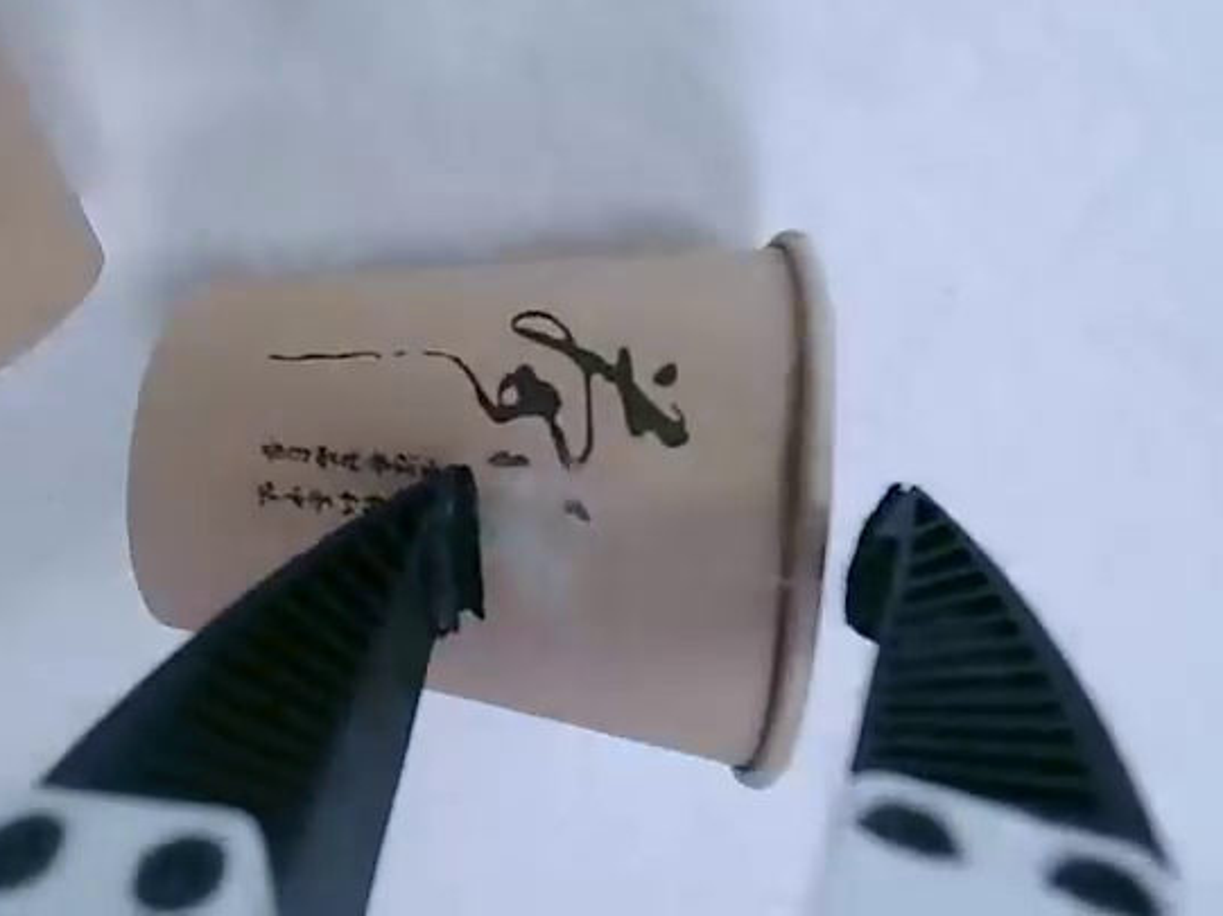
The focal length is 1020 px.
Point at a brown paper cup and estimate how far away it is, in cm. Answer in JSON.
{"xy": [631, 405], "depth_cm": 13.2}
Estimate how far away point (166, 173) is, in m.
0.160
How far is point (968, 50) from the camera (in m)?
0.158
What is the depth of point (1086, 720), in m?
0.086
